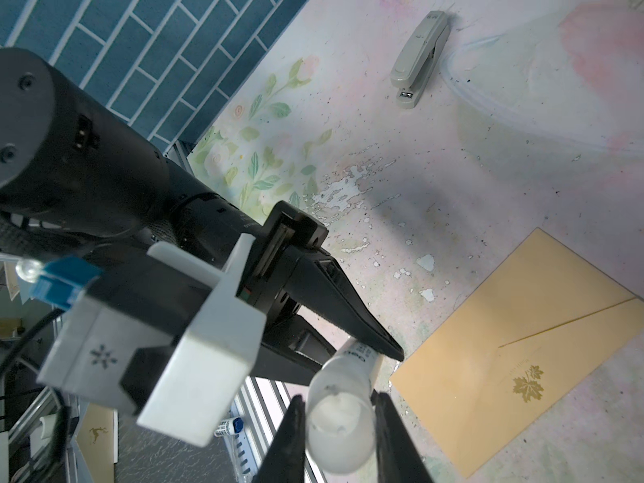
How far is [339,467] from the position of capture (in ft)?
0.261

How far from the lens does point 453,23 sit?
36.4cm

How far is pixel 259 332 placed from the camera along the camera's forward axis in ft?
0.288

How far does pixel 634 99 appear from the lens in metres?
0.252

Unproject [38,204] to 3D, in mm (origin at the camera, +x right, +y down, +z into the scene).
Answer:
(-110, -13, 114)

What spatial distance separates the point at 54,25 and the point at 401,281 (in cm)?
60.7

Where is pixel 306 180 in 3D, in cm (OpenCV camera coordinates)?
(-2.1, -8.7, 43.2)

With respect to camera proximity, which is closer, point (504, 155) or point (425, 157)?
point (504, 155)

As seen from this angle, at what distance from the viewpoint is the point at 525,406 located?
243mm

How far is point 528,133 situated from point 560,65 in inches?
3.05

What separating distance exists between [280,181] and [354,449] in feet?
1.361

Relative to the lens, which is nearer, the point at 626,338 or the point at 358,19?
the point at 626,338

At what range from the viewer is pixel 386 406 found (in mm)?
82

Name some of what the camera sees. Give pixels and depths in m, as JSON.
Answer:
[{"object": "glue stick", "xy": [341, 422], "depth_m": 0.084}, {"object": "desk", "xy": [488, 167], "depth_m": 0.305}]

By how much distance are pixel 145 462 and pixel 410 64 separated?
2.332 ft

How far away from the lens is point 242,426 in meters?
0.387

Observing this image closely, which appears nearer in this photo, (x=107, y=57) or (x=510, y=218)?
(x=510, y=218)

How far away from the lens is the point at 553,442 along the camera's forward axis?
0.229m
